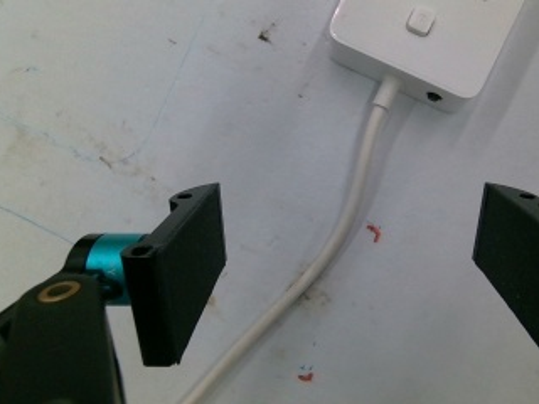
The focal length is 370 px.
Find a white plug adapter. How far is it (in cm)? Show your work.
Pixel: (426, 41)
Opposite edges: (332, 55), (497, 55)
Size in pixels = 497 - 332 = 165 px
Actual size ≈ 8.6 cm
Distance = focal length * actual size / size in pixels = 370 * 8.6 / 165 = 19.3 cm
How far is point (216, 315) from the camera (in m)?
0.225
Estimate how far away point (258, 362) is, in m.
0.223
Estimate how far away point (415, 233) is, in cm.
21.6
